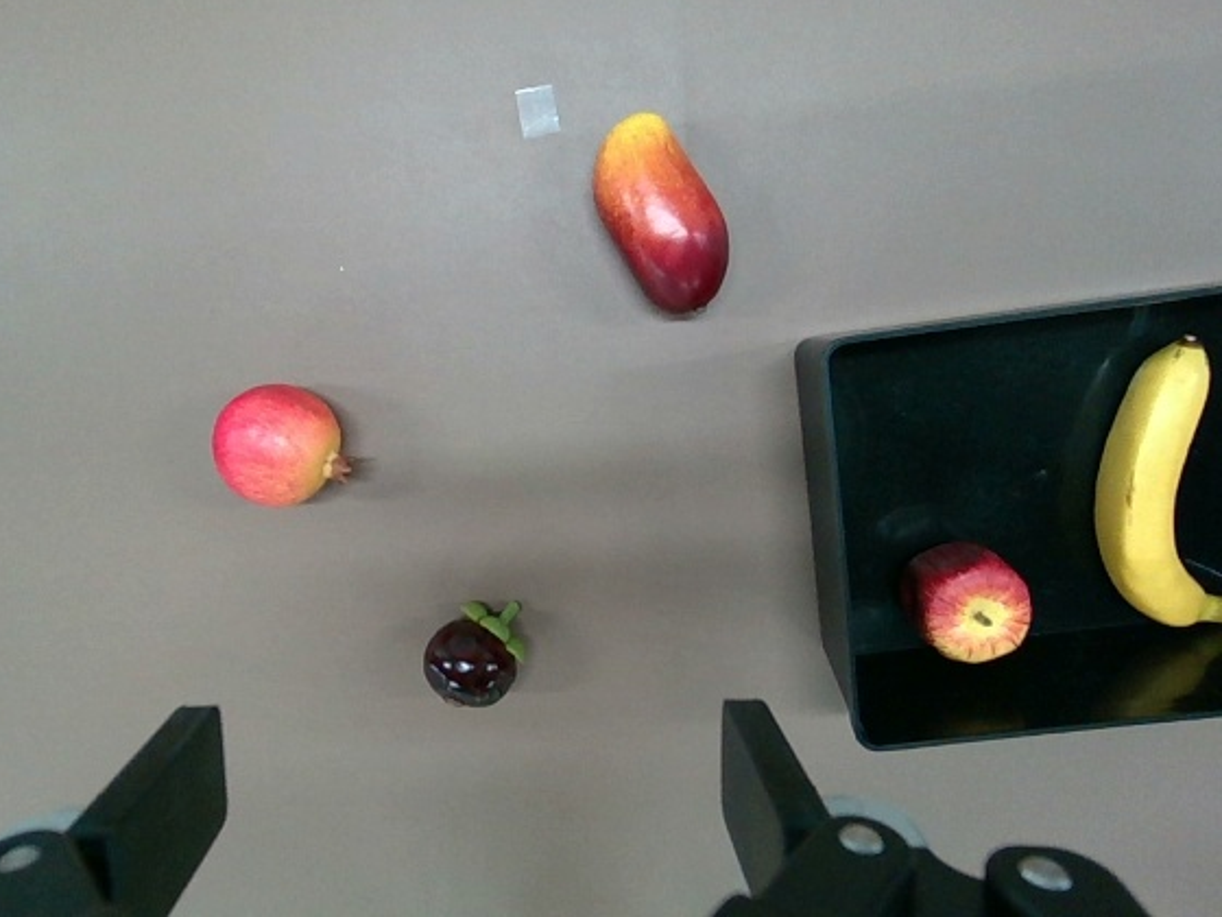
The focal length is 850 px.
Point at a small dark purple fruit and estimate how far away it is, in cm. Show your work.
Location: (472, 656)
Edge pixels: (471, 603), (476, 705)
Size in the image = √((476 - 471)² + (705 - 603)²) = 102 px
Physical size ≈ 6.5 cm
Distance = focal length · physical size / size in the image = 850 · 6.5 / 102 = 54.2 cm
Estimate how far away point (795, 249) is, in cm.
53.5
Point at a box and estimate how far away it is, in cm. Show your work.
Location: (948, 431)
Edge pixels: (1006, 315), (1047, 730)
Size in the image = √((1047 - 1006)² + (730 - 315)²) = 417 px
Physical size ≈ 24.9 cm
Distance = focal length · physical size / size in the image = 850 · 24.9 / 417 = 50.8 cm
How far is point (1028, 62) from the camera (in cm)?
51.0
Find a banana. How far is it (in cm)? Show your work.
Location: (1161, 409)
Edge pixels: (1147, 358), (1161, 620)
Size in the image = √((1161 - 1147)² + (620 - 358)²) = 262 px
Physical size ≈ 16.6 cm
Distance = focal length · physical size / size in the image = 850 · 16.6 / 262 = 53.9 cm
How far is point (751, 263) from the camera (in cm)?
53.8
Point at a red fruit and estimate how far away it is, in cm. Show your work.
Location: (273, 435)
Edge pixels: (216, 465), (336, 425)
Size in the image = √((336 - 216)² + (465 - 425)²) = 126 px
Physical size ≈ 7.6 cm
Distance = focal length · physical size / size in the image = 850 · 7.6 / 126 = 51.3 cm
